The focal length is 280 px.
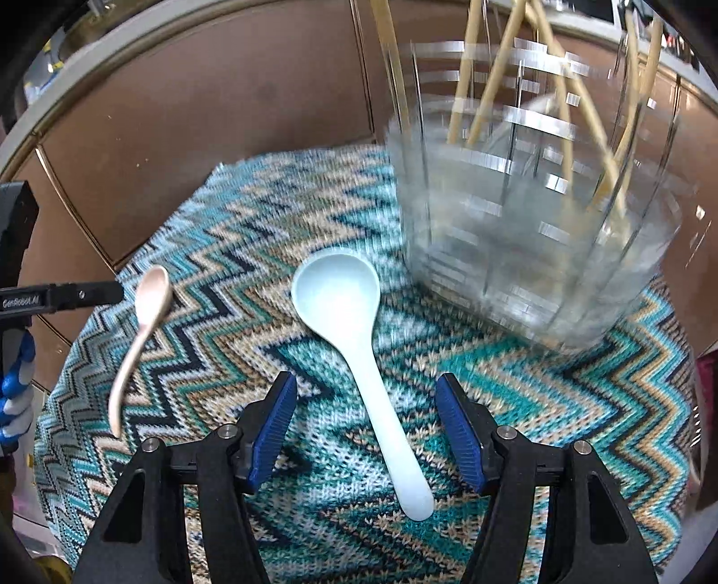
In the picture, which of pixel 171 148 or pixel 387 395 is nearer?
pixel 387 395

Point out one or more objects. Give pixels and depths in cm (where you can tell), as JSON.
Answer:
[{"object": "clear wire-framed holder", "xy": [530, 214]}, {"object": "light blue spoon", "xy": [355, 341], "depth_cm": 14.3}]

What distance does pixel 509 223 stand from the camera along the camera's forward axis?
9.3 centimetres

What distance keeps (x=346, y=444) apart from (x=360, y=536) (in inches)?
1.82

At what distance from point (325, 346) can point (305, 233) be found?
10.7 centimetres

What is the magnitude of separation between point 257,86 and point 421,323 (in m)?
0.431

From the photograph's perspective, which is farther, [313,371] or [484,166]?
[313,371]

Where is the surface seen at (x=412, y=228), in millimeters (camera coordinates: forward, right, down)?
(140, 25, -41)

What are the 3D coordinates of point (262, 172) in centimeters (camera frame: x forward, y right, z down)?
(31.5, -13.5, -17.5)

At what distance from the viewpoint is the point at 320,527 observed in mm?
94

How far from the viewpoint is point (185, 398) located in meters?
0.141

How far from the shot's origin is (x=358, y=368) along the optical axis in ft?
0.438

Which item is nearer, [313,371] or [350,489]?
[350,489]

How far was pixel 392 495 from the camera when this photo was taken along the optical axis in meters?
0.101

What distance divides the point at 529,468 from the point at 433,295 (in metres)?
0.117

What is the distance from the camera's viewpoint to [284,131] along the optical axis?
38.7 cm

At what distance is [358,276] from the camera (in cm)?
15.8

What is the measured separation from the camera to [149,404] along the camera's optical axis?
0.140 meters
